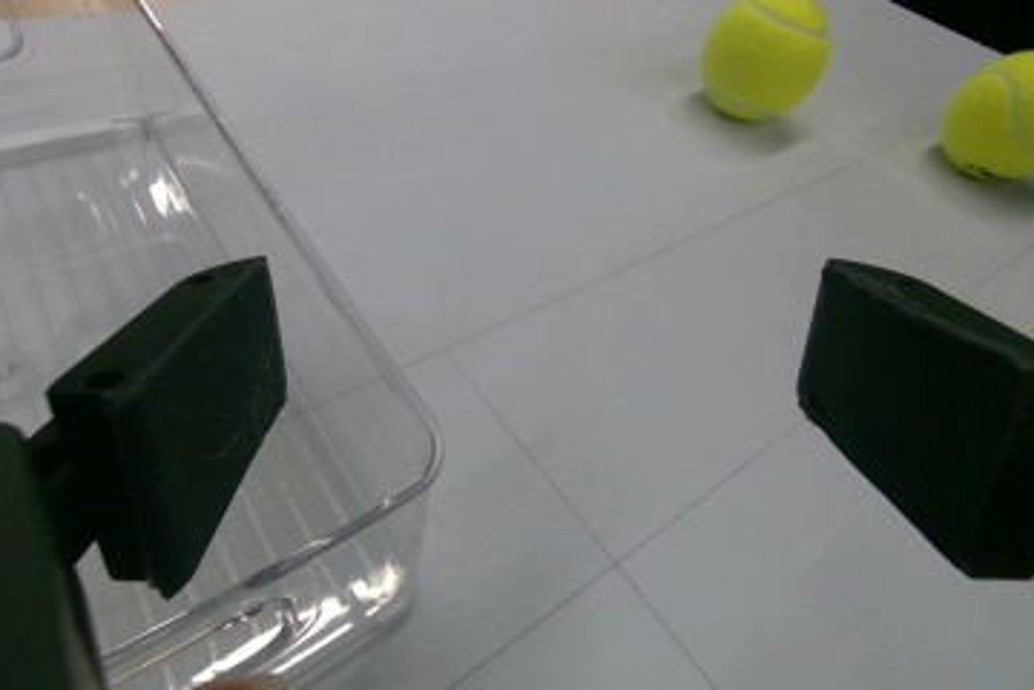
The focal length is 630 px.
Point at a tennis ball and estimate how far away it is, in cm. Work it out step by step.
Position in the image: (1021, 116)
Endpoints: (1021, 53), (1021, 176)
Size in the image = 176 - 53 = 123 px
True size: about 6.3 cm
Distance = focal length * true size / size in the image = 630 * 6.3 / 123 = 32.3 cm
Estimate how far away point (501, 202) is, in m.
0.282
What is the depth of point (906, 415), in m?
0.079
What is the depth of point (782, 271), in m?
0.279
